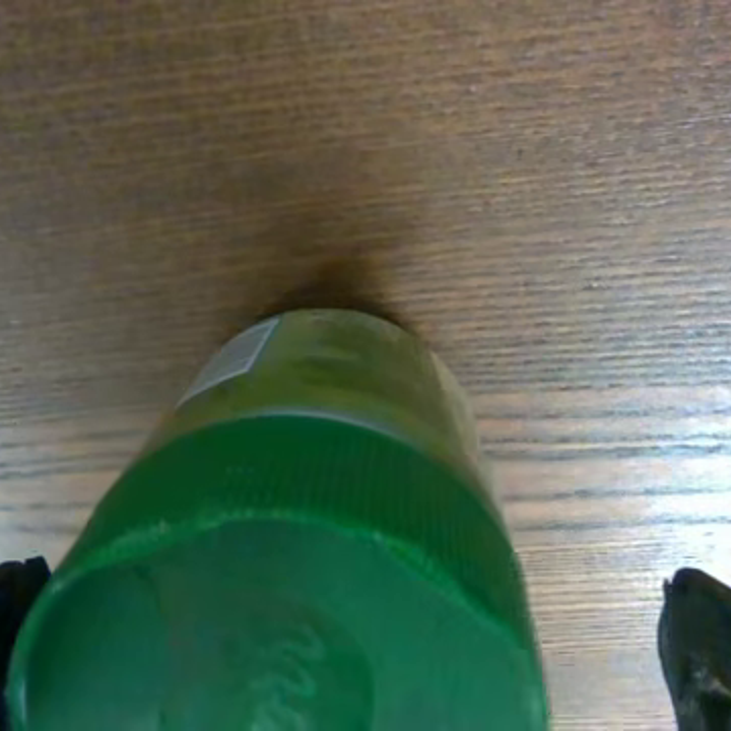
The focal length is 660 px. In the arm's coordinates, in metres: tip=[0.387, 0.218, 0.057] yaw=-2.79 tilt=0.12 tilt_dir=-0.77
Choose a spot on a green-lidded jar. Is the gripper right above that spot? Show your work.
Green-lidded jar: at (305, 530)
Going straight down, the gripper lands at: (340, 605)
Error right in the picture: about -0.002 m
Error up in the picture: about 0.024 m
Picture right, in the arm's axes = (cos(yaw), sin(yaw)) = (cos(-2.79), sin(-2.79)) = (-0.939, -0.344)
Picture up, in the arm's axes = (-sin(yaw), cos(yaw)) = (0.344, -0.939)
Move = error right * picture right + error up * picture up = -0.002 * (-0.939, -0.344) + 0.024 * (0.344, -0.939) = (0.010, -0.022) m
Goal = tip + move = (0.387, 0.218) + (0.010, -0.022) = (0.397, 0.196) m
Length of the move = sqrt(0.010^2 + (-0.022)^2) = 0.024 m
Lined up (within 0.02 m)? 0.024 >= 0.02, so no
